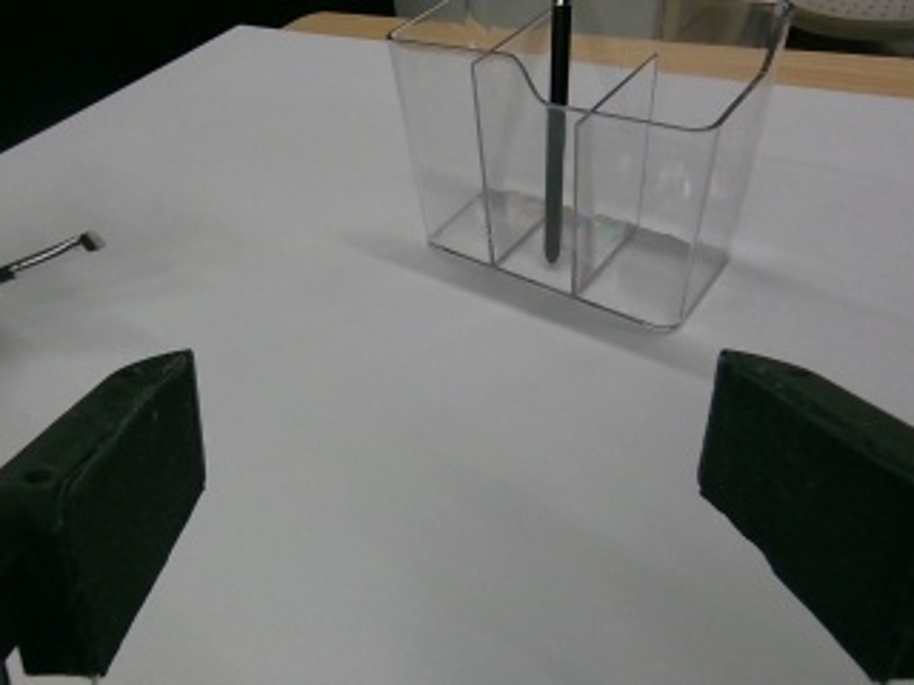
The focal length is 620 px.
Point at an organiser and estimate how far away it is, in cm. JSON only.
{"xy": [652, 264], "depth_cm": 22.2}
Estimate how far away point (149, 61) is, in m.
1.32
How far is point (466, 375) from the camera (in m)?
0.24
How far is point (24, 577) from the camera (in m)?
0.06
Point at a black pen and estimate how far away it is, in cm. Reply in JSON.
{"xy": [558, 49], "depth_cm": 23.7}
